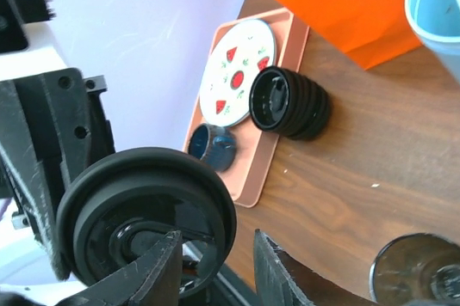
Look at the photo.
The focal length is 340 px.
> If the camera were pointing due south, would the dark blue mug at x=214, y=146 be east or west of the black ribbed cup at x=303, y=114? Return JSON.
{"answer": "east"}
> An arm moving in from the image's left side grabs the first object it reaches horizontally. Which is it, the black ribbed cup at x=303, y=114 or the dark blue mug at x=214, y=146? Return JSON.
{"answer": "the dark blue mug"}
